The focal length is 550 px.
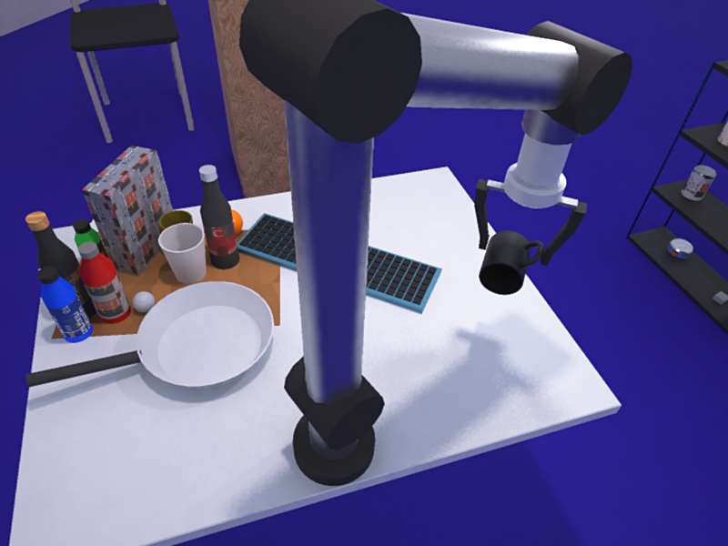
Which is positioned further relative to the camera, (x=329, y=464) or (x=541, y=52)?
(x=329, y=464)

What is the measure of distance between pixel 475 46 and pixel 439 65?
0.053m

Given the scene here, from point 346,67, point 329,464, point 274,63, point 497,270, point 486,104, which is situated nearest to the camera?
point 346,67

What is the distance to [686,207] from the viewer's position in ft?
6.432

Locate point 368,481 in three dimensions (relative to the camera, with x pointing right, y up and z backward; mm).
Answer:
(6, -325, -851)

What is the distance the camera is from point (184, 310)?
3.469ft

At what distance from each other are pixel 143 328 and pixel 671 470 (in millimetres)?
1437

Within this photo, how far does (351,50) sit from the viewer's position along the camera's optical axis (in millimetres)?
369

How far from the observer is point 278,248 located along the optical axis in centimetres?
118.0

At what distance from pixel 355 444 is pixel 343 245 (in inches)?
16.90

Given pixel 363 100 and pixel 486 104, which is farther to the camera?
pixel 486 104

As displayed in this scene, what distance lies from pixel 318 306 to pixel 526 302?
657 millimetres

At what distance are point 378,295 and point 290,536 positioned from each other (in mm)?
701

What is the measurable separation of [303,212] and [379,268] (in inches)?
25.81

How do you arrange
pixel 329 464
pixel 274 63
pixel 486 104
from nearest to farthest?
pixel 274 63 < pixel 486 104 < pixel 329 464

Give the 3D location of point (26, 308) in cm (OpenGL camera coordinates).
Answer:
(-114.2, -12.2, -185.3)

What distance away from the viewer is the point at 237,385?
3.136 feet

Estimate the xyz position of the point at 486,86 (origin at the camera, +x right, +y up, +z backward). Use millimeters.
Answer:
(115, 175, -513)

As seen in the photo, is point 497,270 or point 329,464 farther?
point 497,270

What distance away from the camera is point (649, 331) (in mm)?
1879

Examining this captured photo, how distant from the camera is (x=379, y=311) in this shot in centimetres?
108.7

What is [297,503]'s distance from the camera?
0.826 meters

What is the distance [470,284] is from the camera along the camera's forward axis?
1.150 meters
